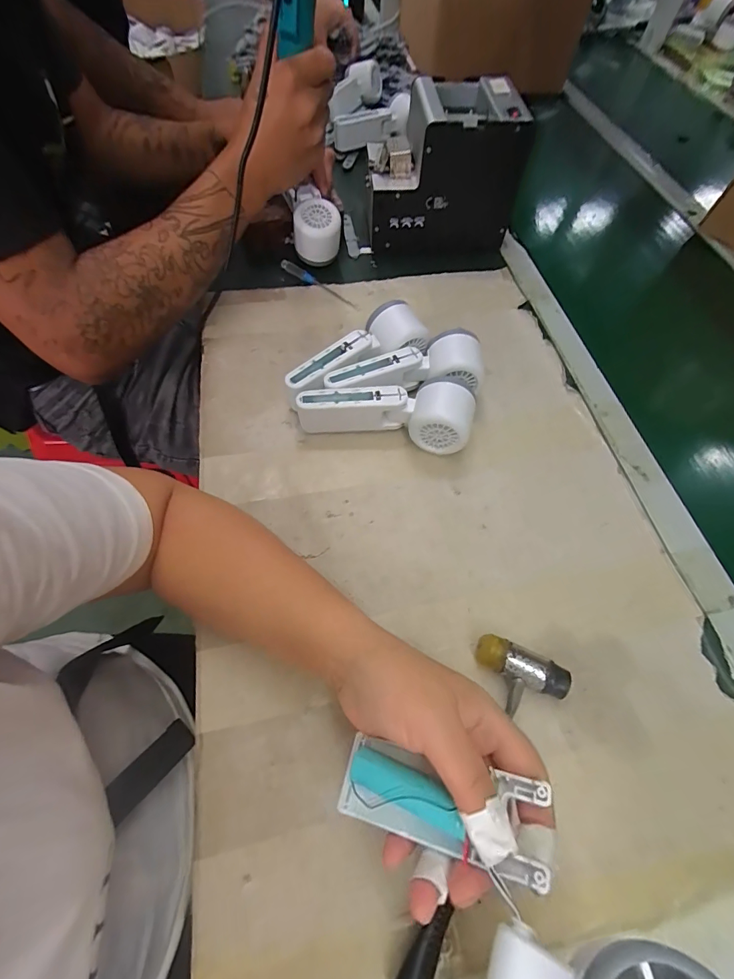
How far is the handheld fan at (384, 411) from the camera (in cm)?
39.3
